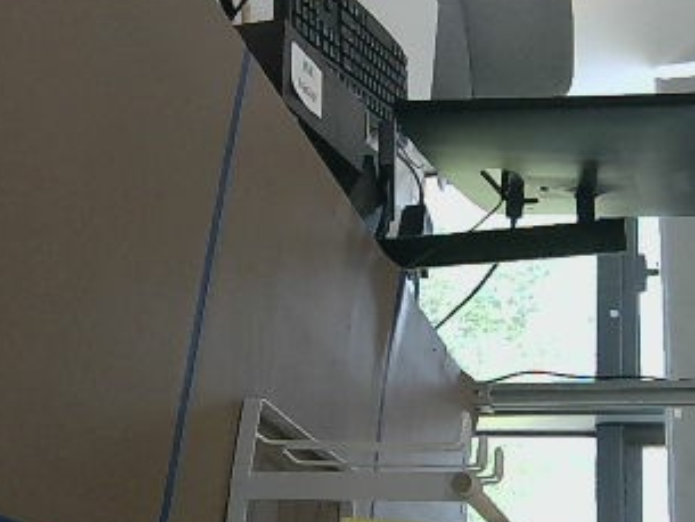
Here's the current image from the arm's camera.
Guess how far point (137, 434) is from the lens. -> ~63.2 cm
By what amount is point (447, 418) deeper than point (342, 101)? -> ~19.6 cm
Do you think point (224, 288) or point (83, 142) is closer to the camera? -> point (83, 142)
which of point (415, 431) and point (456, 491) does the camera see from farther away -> point (415, 431)
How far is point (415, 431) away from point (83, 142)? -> ~68.3 cm
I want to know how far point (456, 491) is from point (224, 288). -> ~21.6 cm
